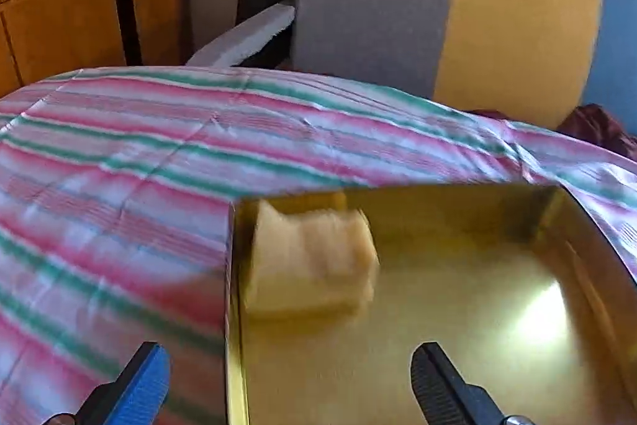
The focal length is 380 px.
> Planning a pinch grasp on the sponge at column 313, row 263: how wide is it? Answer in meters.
0.073 m or so.
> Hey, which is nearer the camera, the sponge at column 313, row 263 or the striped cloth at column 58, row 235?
Looks like the sponge.
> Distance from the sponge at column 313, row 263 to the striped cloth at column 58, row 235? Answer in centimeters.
It comes to 23.8 cm.
